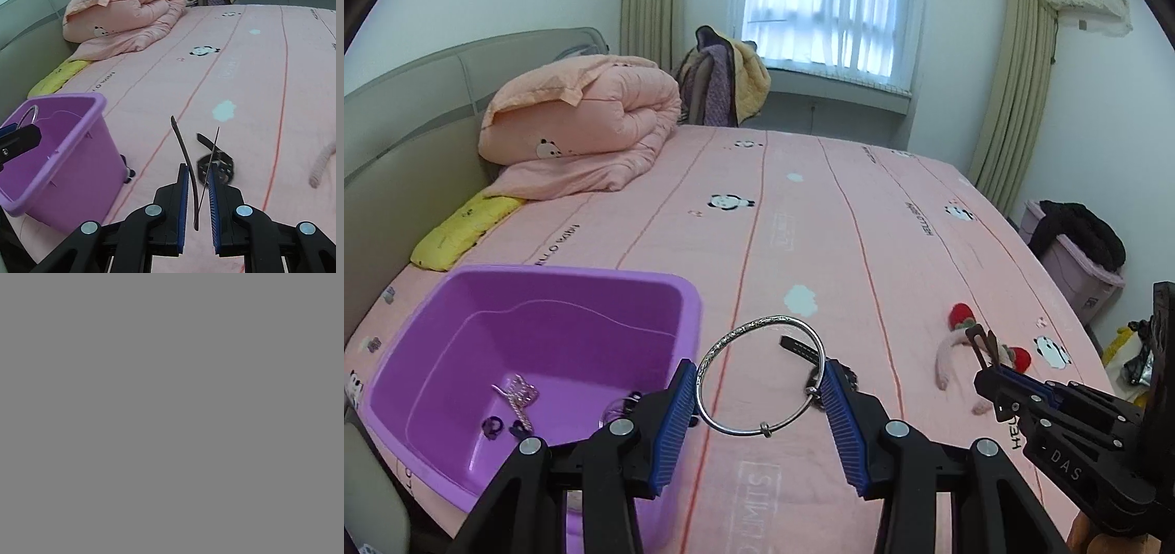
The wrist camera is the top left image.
Can you estimate how far the surface at x=286, y=90 is from the surface at x=271, y=158 (mm)?
239 mm

I'm trying to figure out if the surface at x=286, y=248 or the surface at x=286, y=90 is closer to the camera. Which?
The surface at x=286, y=248

What distance is there between the surface at x=241, y=240 and the surface at x=224, y=94 (mm)?
512 mm

